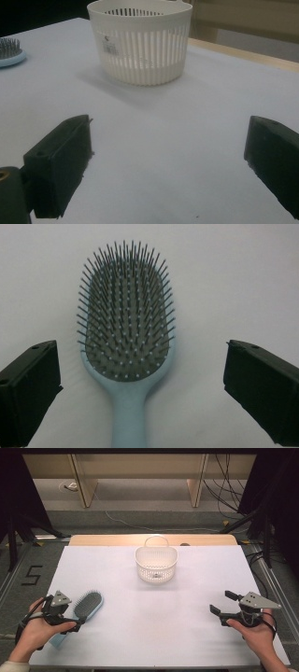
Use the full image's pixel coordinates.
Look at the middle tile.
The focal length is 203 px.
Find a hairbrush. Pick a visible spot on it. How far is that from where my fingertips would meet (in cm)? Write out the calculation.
Where the fingertips would meet: at (144, 347), depth ≈ 11.2 cm
Hairbrush: at (127, 338), depth ≈ 13.5 cm
Ahead = object depth - fingertip depth = 13.5 - 11.2 = 2.3 cm
Right of the fingertips ≈ -0.9 cm
Down from the fingertips ≈ -0.5 cm
Straight-line distance = √(ahead² + right² + down²) = √(2.3² + (-0.9)² + (-0.5)²) = 2.5 cm
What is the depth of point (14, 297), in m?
0.19
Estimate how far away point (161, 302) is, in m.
0.15
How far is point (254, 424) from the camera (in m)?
0.14
